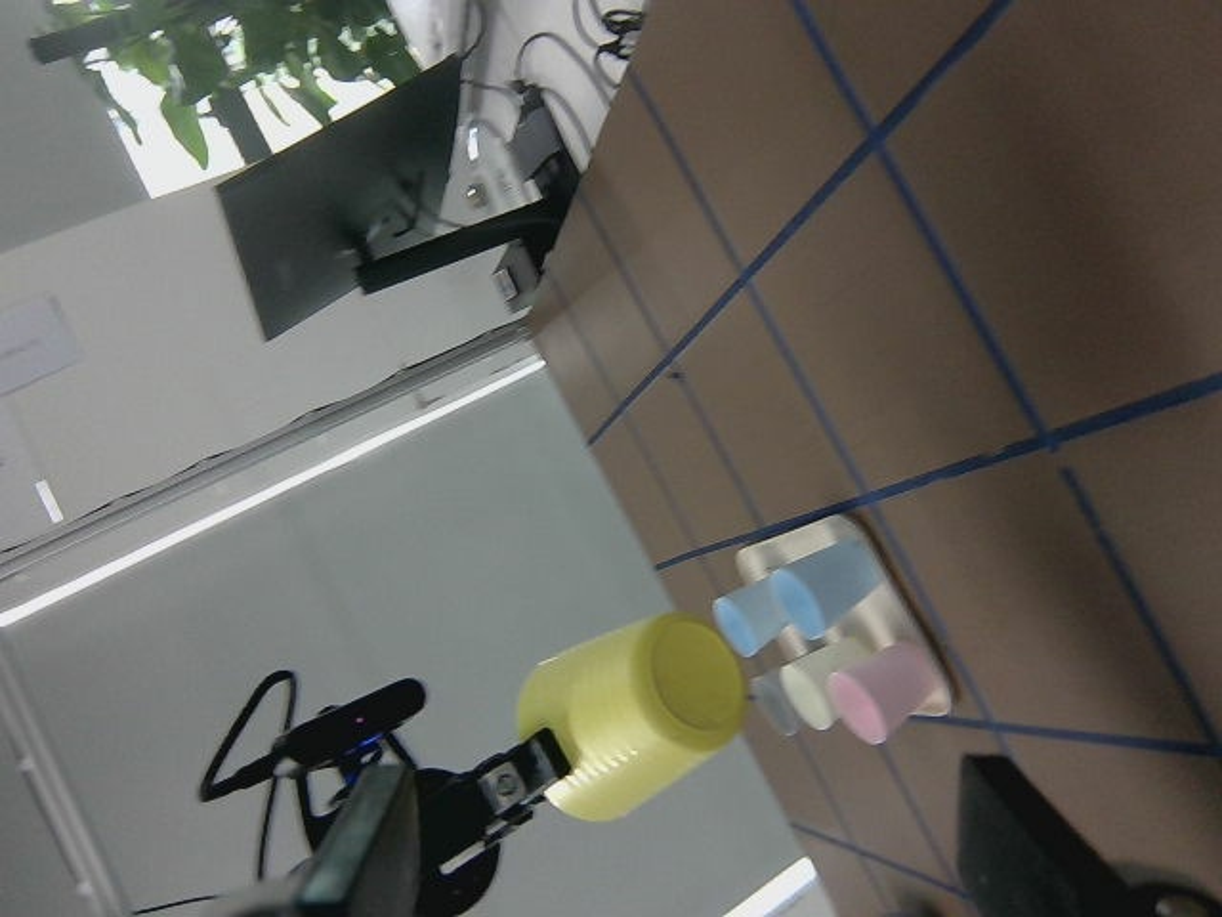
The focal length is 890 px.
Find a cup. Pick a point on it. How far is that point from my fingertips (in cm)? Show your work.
Where the fingertips would meet: at (680, 778), depth ≈ 16.0 cm
Cup: at (881, 688), depth ≈ 83.0 cm
Ahead = object depth - fingertip depth = 83.0 - 16.0 = 67.0 cm
Right of the fingertips ≈ 23.7 cm
Down from the fingertips ≈ 15.7 cm
Straight-line distance = √(ahead² + right² + down²) = √(67.0² + 23.7² + 15.7²) = 72.8 cm
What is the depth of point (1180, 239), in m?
0.461
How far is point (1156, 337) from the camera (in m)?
0.498
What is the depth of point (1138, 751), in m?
0.669
